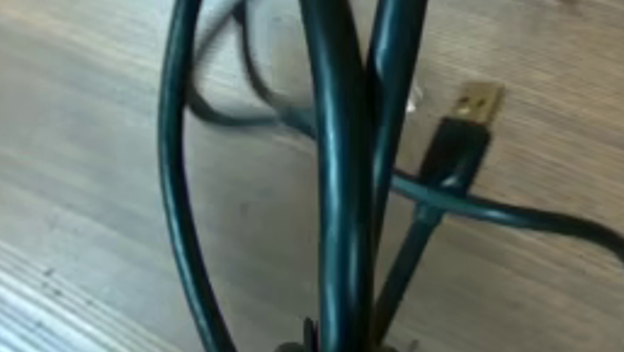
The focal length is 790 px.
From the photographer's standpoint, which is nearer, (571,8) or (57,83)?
(571,8)

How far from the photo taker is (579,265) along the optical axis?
0.344 meters

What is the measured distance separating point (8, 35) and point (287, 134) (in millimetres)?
186

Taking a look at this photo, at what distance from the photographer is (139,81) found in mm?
424

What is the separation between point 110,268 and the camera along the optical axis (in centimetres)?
43.6

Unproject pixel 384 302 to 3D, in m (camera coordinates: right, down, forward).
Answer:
(0.034, 0.058, 0.376)

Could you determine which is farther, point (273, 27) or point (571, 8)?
point (273, 27)

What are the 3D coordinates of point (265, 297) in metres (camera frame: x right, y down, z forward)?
(-0.022, 0.059, 0.401)

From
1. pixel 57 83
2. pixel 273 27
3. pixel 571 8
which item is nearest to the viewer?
pixel 571 8

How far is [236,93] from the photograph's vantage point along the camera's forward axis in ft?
1.323

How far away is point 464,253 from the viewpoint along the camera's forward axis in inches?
14.29

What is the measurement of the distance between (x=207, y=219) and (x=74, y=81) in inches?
4.43

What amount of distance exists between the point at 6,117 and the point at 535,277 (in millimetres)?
306

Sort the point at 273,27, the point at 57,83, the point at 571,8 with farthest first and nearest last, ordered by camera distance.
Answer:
the point at 57,83
the point at 273,27
the point at 571,8

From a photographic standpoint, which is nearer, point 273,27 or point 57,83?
point 273,27

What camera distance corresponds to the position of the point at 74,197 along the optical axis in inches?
17.45

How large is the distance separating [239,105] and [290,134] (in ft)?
0.105

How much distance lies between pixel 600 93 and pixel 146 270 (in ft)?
0.808

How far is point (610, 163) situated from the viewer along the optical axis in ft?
1.106

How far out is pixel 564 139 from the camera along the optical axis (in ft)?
1.129

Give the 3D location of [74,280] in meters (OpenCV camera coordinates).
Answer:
(-0.130, 0.056, 0.445)

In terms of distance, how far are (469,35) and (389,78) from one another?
0.895 feet

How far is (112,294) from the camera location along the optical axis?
0.436m
